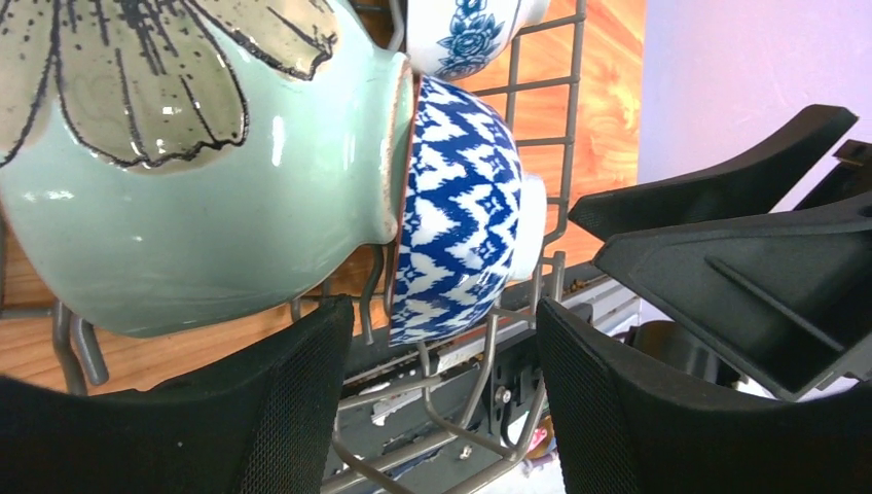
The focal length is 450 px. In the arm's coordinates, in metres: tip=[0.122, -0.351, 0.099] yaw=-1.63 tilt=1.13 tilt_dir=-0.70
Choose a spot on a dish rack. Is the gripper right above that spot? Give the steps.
Dish rack: at (82, 365)
Spot straight below the gripper: (428, 304)
Error right in the picture: about -0.078 m
Error up in the picture: about -0.022 m
Picture right, in the arm's axes = (cos(yaw), sin(yaw)) = (cos(-1.63), sin(-1.63)) = (-0.059, -0.998)
Picture up, in the arm's axes = (-sin(yaw), cos(yaw)) = (0.998, -0.059)
Move = error right * picture right + error up * picture up = -0.078 * (-0.059, -0.998) + (-0.022) * (0.998, -0.059) = (-0.017, 0.079) m
New position = tip + move = (0.122, -0.351) + (-0.017, 0.079) = (0.105, -0.272) m
Length of the move = sqrt((-0.017)^2 + 0.079^2) = 0.081 m
Lined up (within 0.02 m)? 0.081 >= 0.02, so no
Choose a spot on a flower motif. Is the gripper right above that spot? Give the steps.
Flower motif: at (122, 57)
Spot straight below the gripper: (428, 304)
Error right in the picture: about -0.090 m
Error up in the picture: about 0.055 m
Picture right, in the arm's axes = (cos(yaw), sin(yaw)) = (cos(-1.63), sin(-1.63)) = (-0.059, -0.998)
Picture up, in the arm's axes = (-sin(yaw), cos(yaw)) = (0.998, -0.059)
Move = error right * picture right + error up * picture up = -0.090 * (-0.059, -0.998) + 0.055 * (0.998, -0.059) = (0.060, 0.087) m
New position = tip + move = (0.122, -0.351) + (0.060, 0.087) = (0.182, -0.264) m
Length of the move = sqrt(0.060^2 + 0.087^2) = 0.106 m
Lined up (within 0.02 m)? 0.106 >= 0.02, so no
